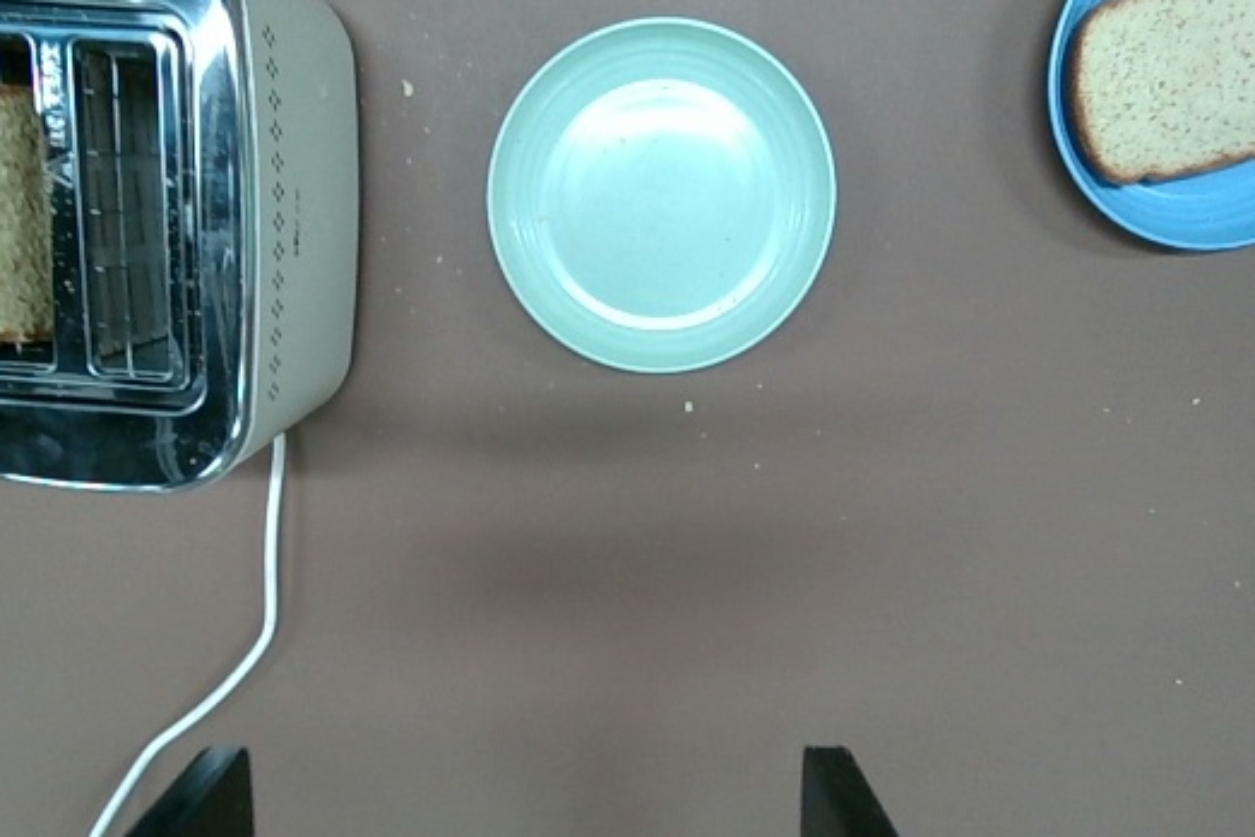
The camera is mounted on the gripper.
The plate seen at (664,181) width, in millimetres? Approx. 199 millimetres.
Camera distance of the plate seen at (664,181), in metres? Approx. 0.549 metres.
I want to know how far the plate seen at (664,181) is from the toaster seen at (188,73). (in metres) Approx. 0.270 metres.
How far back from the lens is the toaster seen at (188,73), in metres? Approx. 0.375 metres.
